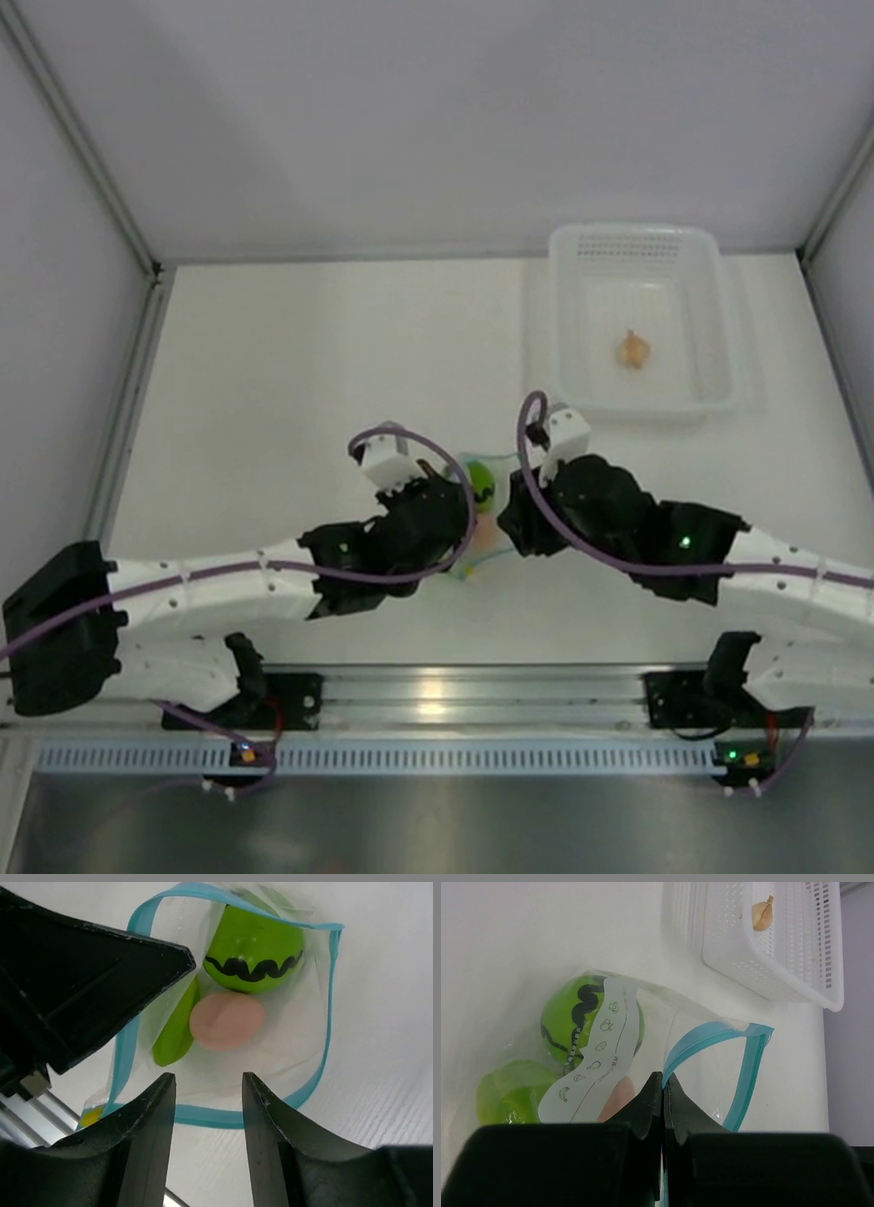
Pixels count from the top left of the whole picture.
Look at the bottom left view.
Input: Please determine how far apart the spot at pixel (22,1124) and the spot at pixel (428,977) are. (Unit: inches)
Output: 16.6
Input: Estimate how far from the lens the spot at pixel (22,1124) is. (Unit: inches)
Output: 14.0
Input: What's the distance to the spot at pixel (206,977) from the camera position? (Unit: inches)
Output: 10.9
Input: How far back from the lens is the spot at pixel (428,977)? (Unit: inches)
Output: 10.2
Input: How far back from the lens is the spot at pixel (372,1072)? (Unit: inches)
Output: 10.5
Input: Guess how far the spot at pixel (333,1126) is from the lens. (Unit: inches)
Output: 10.7
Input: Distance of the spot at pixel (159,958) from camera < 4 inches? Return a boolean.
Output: False
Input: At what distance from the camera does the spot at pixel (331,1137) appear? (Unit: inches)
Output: 3.2
